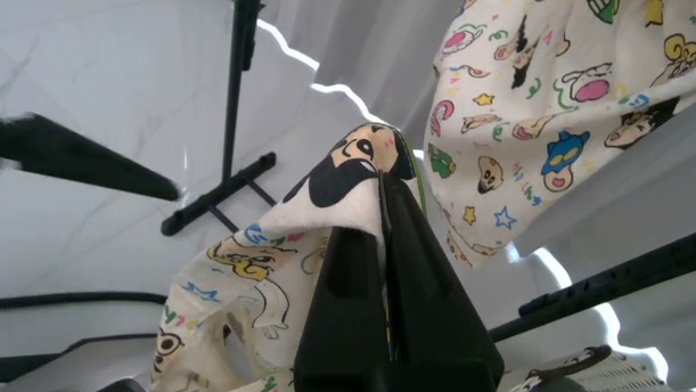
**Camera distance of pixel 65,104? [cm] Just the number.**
106

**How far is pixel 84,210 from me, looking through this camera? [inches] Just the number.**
36

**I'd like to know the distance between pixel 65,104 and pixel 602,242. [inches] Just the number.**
67

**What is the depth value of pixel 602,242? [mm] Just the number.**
1172

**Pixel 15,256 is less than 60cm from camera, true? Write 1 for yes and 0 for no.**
0

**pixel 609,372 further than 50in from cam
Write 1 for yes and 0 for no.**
0

